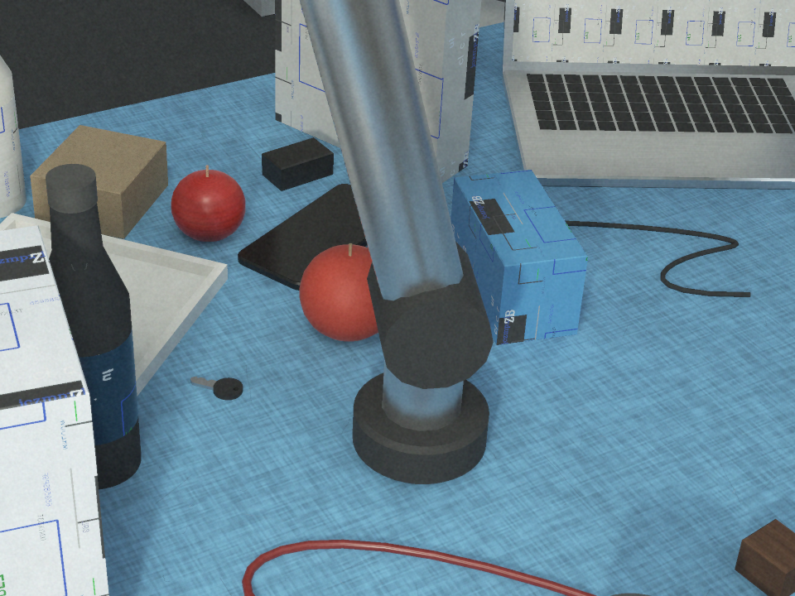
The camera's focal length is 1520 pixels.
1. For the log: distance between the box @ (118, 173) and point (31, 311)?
Around 0.46 metres.
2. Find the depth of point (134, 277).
Around 1.23 metres.
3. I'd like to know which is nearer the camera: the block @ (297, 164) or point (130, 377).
Point (130, 377).
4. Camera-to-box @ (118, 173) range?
Around 1.28 metres.
